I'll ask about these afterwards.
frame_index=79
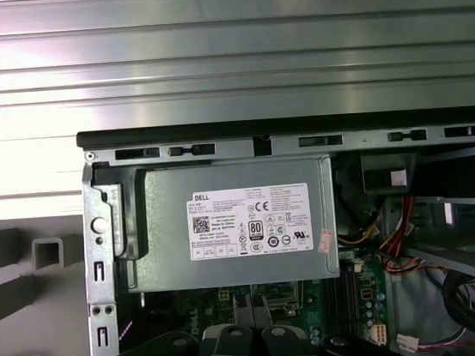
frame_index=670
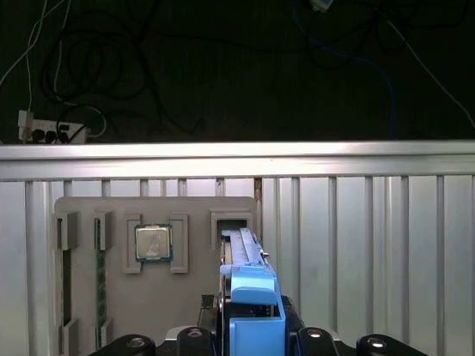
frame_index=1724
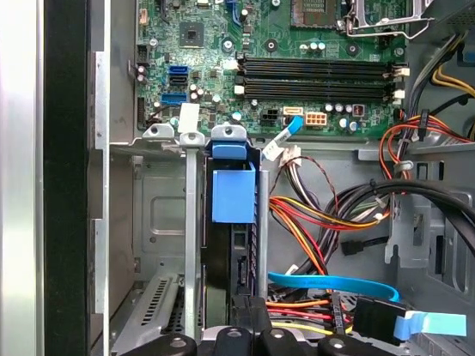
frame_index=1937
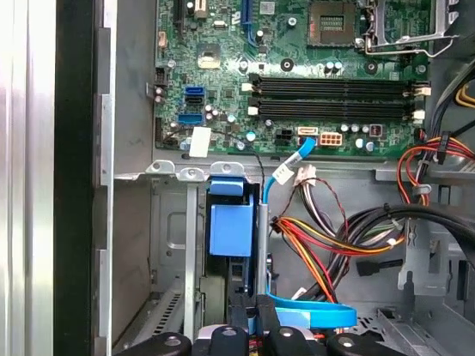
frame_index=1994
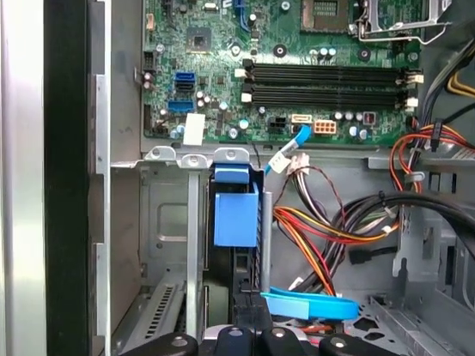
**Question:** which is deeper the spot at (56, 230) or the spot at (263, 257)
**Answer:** the spot at (263, 257)

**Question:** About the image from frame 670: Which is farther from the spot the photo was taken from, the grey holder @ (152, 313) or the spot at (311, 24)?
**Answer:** the spot at (311, 24)

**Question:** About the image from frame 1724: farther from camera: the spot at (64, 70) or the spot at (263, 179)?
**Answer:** the spot at (263, 179)

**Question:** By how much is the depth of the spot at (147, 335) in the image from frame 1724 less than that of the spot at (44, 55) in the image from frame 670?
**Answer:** 96.0 cm

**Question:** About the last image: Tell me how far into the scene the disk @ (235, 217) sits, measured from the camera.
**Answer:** 16.8 cm

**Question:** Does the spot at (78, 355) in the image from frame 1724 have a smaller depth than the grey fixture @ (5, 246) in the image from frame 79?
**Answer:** yep

